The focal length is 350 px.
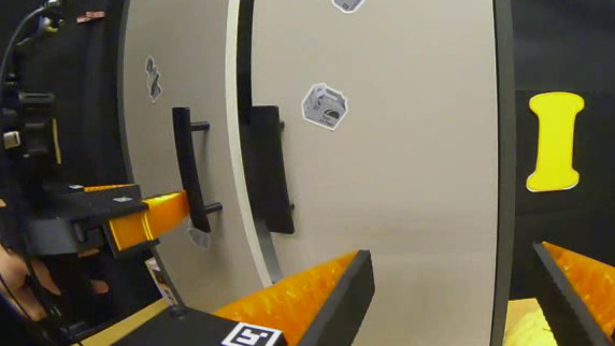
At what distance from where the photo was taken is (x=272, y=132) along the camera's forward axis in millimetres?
350

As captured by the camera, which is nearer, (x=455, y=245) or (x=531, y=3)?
(x=455, y=245)

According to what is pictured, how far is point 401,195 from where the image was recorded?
34.6cm

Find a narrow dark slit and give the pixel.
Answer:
(246, 46)

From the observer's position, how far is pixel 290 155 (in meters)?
0.378

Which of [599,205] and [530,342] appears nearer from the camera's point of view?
[530,342]

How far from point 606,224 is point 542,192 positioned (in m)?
0.304

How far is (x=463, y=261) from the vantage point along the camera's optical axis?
0.348m

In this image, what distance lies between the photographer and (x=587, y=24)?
678mm

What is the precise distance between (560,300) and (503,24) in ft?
0.963

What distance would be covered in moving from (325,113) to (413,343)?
366mm

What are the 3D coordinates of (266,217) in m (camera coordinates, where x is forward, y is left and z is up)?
(0.385, 0.048, -0.057)

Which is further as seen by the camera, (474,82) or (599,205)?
(599,205)

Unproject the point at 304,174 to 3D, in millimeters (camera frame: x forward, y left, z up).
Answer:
(377, 3, -2)

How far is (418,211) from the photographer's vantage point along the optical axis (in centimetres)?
34.5

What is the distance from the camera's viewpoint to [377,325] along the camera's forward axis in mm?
423

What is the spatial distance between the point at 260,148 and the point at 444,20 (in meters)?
0.236

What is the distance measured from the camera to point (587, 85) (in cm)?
73.3
